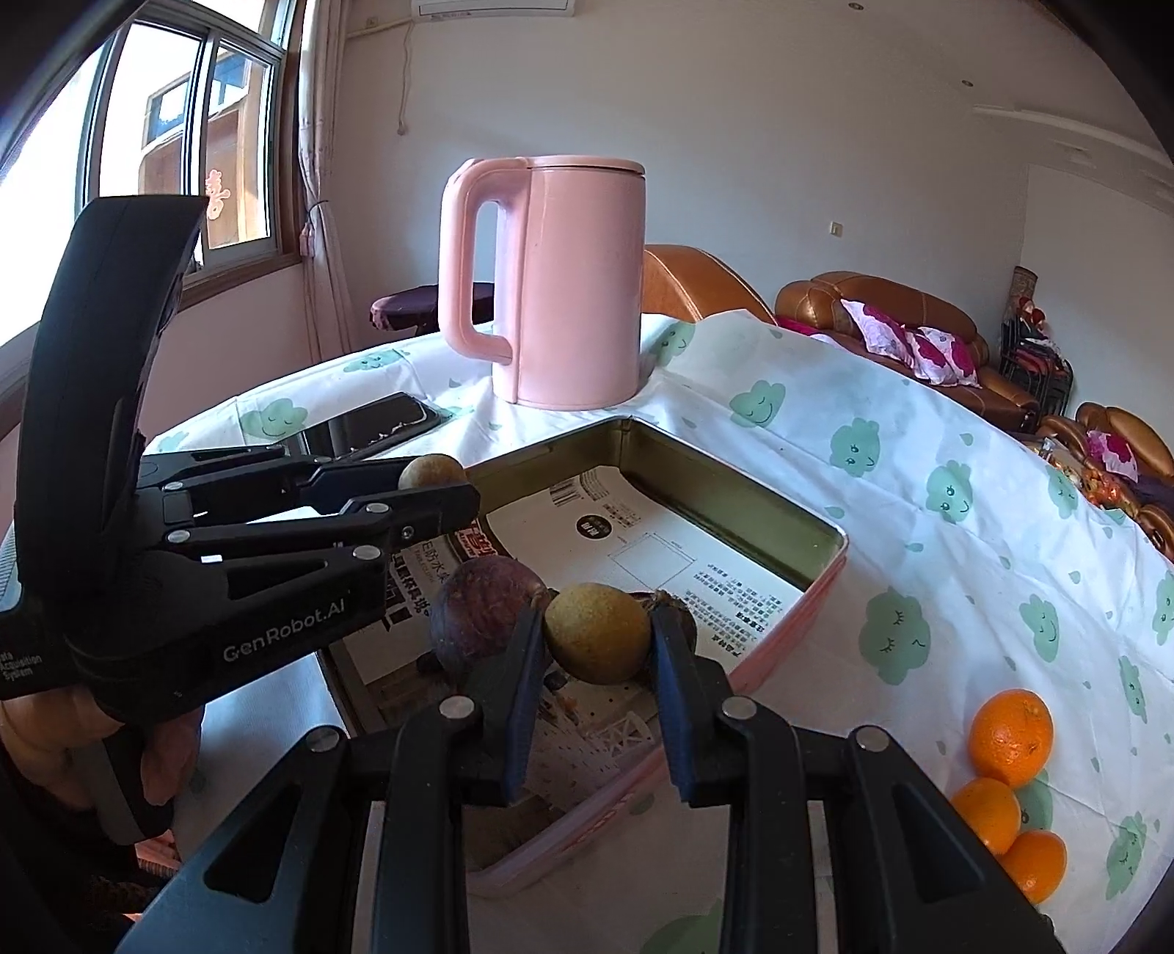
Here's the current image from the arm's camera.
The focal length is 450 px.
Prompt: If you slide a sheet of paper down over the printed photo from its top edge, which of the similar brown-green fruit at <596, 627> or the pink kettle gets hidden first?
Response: the pink kettle

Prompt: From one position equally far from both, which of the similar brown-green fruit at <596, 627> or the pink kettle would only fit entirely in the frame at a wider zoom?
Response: the pink kettle

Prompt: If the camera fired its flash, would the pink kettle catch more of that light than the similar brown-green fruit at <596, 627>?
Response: no

